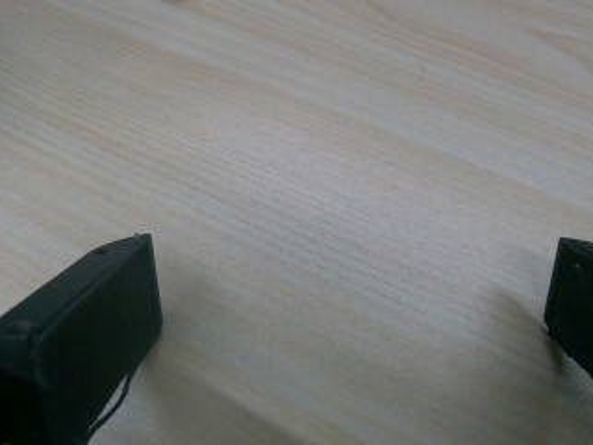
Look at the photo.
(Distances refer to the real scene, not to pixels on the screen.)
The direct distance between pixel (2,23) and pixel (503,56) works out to 7.1 inches.
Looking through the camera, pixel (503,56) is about 5.5 inches away.
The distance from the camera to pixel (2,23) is 5.9 inches.
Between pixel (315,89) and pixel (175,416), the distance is 4.0 inches.
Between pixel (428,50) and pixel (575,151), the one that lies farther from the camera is pixel (428,50).
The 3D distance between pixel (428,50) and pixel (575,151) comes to 2.3 inches.
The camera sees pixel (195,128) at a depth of 5.0 inches.
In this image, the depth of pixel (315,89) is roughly 5.2 inches.
